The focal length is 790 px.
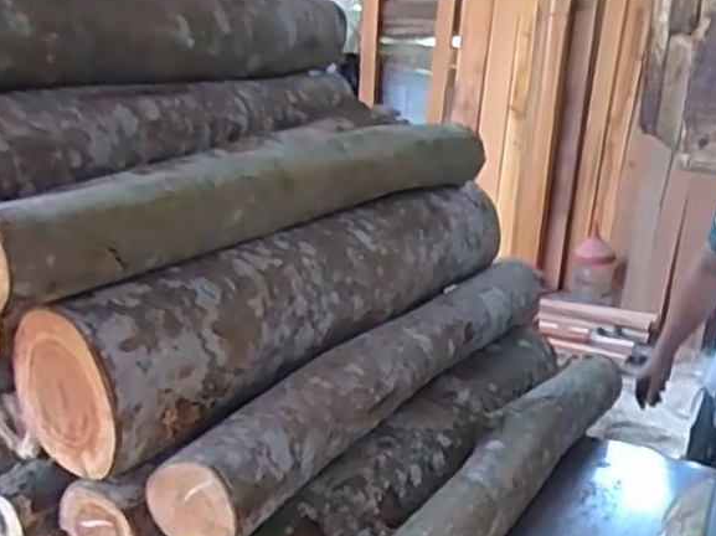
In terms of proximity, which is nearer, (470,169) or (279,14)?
(279,14)

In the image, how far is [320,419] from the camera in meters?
1.094

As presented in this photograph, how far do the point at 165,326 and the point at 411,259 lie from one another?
23.77 inches

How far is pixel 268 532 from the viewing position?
3.398 ft

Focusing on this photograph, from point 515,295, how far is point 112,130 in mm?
921

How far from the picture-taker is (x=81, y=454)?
100.9cm

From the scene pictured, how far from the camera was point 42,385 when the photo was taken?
101.6 cm

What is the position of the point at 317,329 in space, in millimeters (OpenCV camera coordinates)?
(-66, 101, 1266)

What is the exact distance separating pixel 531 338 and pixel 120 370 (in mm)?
1073

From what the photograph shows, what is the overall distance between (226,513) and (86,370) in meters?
0.244

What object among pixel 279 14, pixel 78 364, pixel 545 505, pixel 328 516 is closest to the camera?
pixel 78 364

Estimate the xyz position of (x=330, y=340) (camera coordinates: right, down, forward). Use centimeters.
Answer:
(-4.5, 12.3, 130.1)

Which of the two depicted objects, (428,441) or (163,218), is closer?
(163,218)

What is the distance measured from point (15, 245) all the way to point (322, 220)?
0.600 m

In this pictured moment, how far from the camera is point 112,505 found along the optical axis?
3.289 feet

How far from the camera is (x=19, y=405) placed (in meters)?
1.077

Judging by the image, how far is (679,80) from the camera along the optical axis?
634mm

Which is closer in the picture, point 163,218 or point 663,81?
point 663,81

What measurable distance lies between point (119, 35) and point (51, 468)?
0.676m

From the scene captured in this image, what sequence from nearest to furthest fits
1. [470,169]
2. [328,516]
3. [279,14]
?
[328,516] → [279,14] → [470,169]

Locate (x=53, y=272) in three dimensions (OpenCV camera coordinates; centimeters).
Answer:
(-34.8, 0.7, 90.3)

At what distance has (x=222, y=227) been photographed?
44.82 inches

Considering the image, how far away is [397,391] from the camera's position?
4.158 ft
